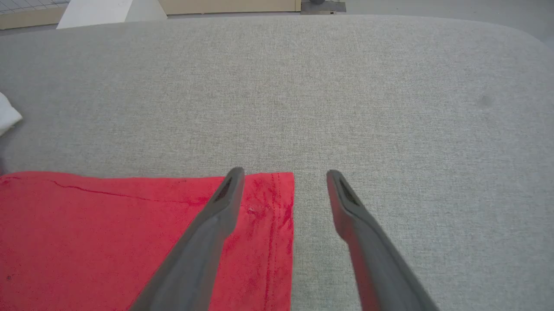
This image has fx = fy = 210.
**What's the depth of pixel <282, 140> in this frame in centimeters? Round it. Answer in a sentence.**
From the viewpoint of this photo, pixel <282, 140> is 19 cm away.

**Compute the depth of pixel <109, 48> in camera coordinates. Measure in centimeters. Round it. Answer in a sentence.**
From the viewpoint of this photo, pixel <109, 48> is 24 cm away.

**Pixel <282, 140> from pixel <420, 224>, distance in centimeters? Round it. Tell me briefly.**
Straight-line distance, pixel <282, 140> to pixel <420, 224>: 13 cm.

**What distance is pixel <437, 204> from the camera at in centimeters? Round it. Answer in a sentence.**
The distance between the lens and pixel <437, 204> is 17 cm.

